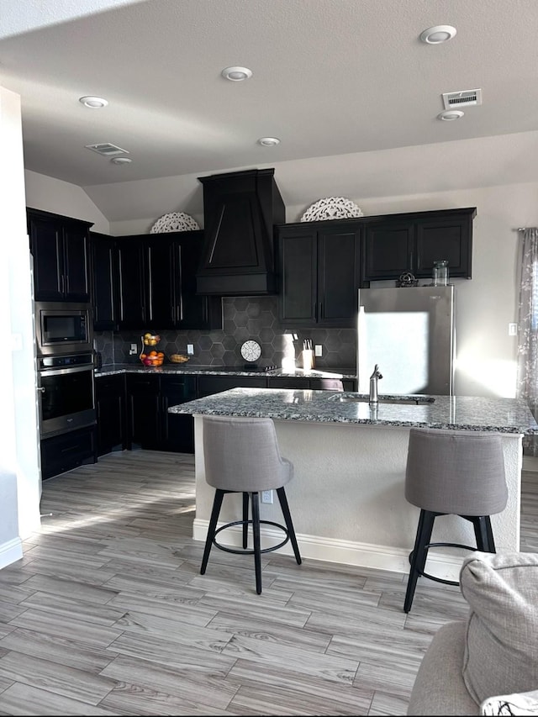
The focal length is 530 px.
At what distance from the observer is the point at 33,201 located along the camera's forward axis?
5.25 meters

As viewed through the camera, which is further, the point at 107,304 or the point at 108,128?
the point at 107,304

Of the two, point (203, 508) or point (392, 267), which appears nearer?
point (203, 508)

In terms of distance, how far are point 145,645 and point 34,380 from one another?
2.05 meters

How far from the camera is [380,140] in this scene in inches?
174

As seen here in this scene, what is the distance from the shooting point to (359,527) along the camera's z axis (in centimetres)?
306

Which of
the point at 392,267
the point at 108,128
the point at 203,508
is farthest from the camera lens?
the point at 392,267

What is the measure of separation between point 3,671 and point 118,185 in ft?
15.7

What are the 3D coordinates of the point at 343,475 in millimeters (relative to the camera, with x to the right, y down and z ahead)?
(429, 674, 3076)

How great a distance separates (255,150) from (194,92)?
128cm

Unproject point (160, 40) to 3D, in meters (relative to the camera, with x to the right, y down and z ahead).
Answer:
(-0.56, -1.65, 2.77)

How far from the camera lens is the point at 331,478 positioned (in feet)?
10.2

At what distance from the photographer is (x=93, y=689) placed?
2033 millimetres

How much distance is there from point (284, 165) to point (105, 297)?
2481mm

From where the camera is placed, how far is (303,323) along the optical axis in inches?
210

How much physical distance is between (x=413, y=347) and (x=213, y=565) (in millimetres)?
2532

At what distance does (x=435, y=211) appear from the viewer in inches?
187

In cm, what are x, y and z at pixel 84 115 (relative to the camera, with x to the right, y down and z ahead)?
(-131, -172, 378)

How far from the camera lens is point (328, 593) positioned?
275 cm

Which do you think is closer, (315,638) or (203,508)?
(315,638)

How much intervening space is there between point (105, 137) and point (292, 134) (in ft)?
4.89

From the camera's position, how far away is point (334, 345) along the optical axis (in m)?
5.58

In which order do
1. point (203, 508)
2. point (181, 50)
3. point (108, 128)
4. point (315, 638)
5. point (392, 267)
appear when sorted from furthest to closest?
point (392, 267)
point (108, 128)
point (203, 508)
point (181, 50)
point (315, 638)
